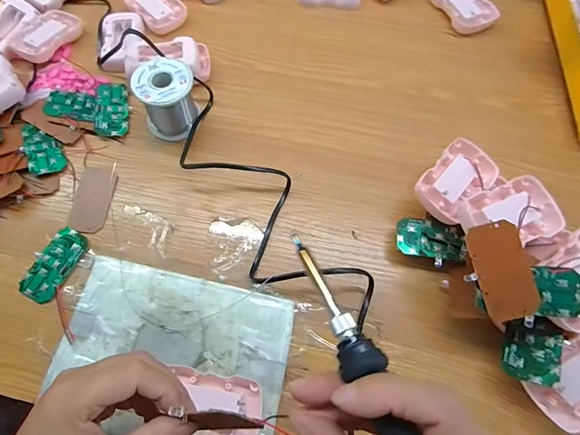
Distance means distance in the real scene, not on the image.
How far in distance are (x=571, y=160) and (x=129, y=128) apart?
0.489 metres

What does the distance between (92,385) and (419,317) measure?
0.278m

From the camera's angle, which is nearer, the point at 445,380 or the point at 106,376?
the point at 106,376

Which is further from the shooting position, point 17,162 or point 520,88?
point 520,88

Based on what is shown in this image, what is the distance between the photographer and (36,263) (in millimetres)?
340

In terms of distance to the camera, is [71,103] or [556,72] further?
[556,72]

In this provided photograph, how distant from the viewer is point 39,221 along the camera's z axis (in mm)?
363

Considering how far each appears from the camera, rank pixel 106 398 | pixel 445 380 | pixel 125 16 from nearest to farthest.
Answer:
1. pixel 106 398
2. pixel 445 380
3. pixel 125 16

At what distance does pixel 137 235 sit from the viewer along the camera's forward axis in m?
0.364

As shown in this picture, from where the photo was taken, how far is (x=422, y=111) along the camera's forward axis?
0.445 meters

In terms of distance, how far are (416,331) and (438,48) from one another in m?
0.347

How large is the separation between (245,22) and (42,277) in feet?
1.305

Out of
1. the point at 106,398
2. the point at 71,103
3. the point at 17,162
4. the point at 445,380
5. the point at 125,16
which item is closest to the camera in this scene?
the point at 106,398

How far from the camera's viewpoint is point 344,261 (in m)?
0.369

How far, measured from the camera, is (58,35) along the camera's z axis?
0.438m

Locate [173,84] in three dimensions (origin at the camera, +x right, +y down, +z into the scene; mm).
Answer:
(-120, -135, 364)

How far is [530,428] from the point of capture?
12.95 inches

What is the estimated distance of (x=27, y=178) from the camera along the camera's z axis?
14.59 inches

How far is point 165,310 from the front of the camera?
13.06 inches

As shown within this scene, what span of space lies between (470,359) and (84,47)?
1.834 ft

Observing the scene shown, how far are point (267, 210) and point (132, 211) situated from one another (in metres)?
0.143

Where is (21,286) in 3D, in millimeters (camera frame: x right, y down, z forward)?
(-260, 67, 331)

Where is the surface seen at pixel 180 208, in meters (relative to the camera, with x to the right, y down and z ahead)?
(-0.117, -0.009, 0.379)
